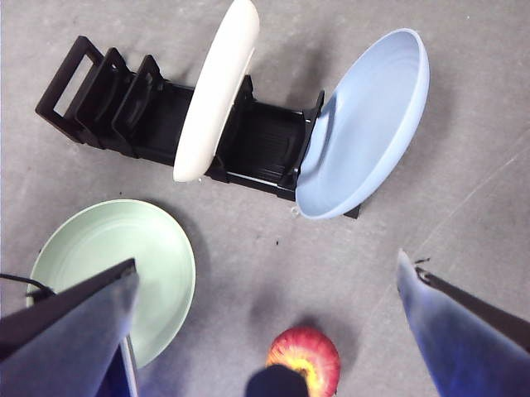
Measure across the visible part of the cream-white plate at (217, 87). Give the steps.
Actual span ≈ 3.5 cm
Edges: (196, 84), (235, 99)
Span in pixels = √((235 - 196)² + (99 - 84)²) = 42 px
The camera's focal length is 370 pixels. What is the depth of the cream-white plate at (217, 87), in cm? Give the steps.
Distance = focal length · actual span / span in pixels = 370 · 3.5 / 42 = 30.8 cm
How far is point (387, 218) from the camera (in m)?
0.432
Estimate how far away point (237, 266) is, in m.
0.435
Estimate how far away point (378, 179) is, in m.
0.292
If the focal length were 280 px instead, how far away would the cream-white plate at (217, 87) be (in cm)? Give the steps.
Distance = focal length · actual span / span in pixels = 280 · 3.5 / 42 = 23.3 cm
